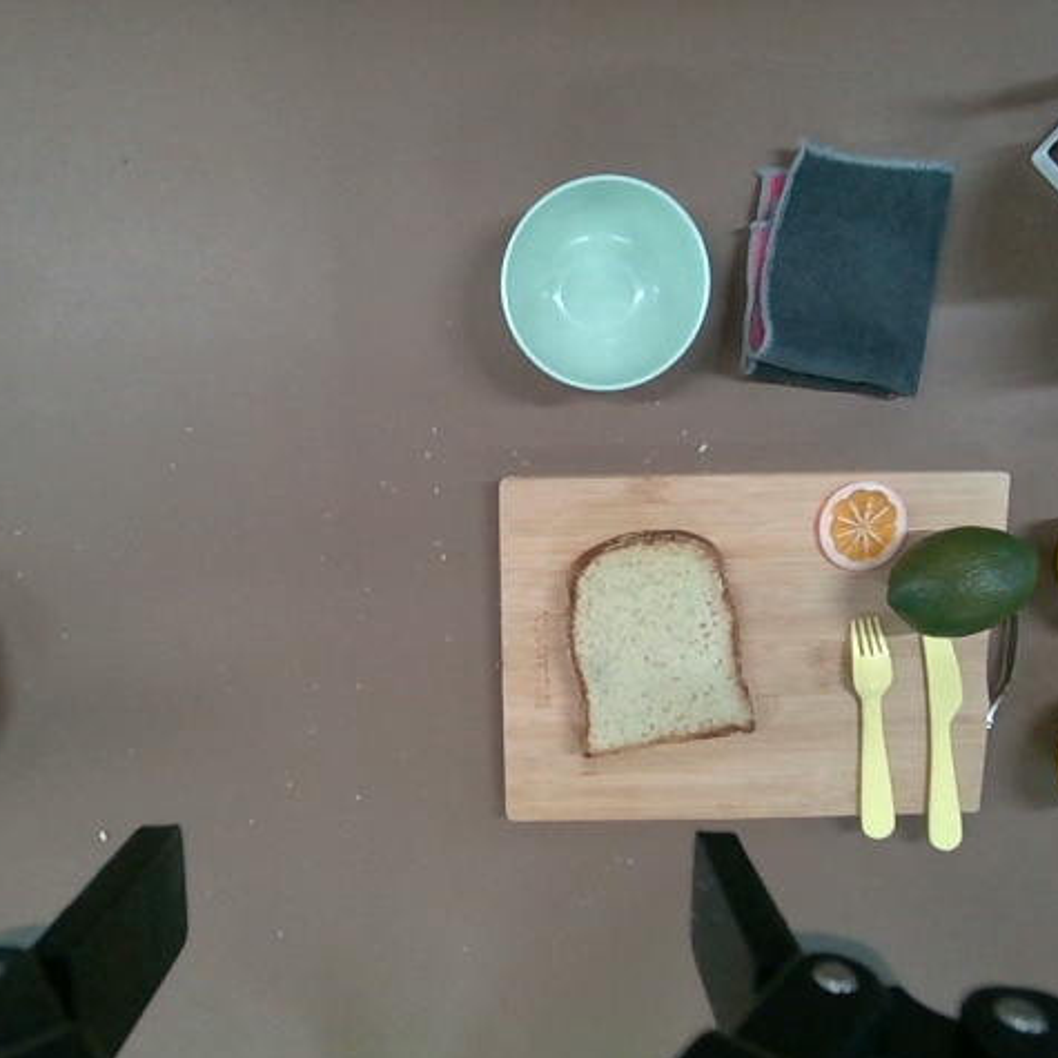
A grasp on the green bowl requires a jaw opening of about twelve centimetres.
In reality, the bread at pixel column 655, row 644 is eleven centimetres wide.
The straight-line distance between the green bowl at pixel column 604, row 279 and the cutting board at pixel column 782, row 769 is thirty-five centimetres.
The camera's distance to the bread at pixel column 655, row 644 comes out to fifty-five centimetres.
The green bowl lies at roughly fifty-three centimetres from the camera.
